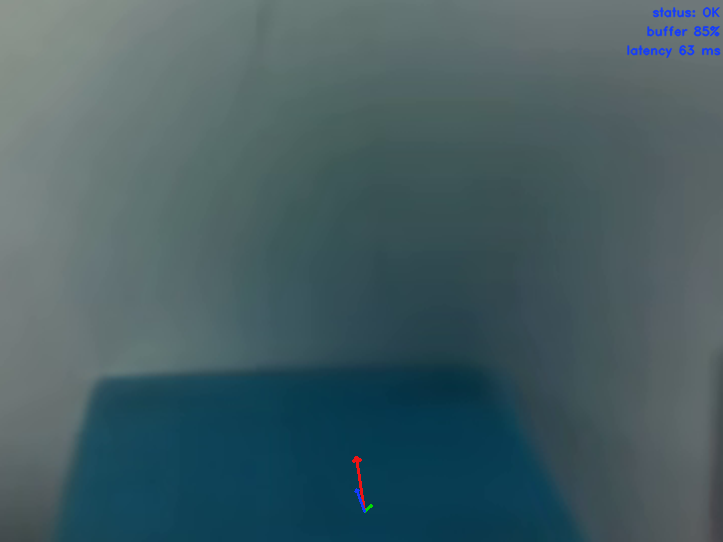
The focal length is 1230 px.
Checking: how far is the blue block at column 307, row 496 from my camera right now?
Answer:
103 mm.
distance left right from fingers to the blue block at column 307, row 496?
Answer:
1 mm to the right.
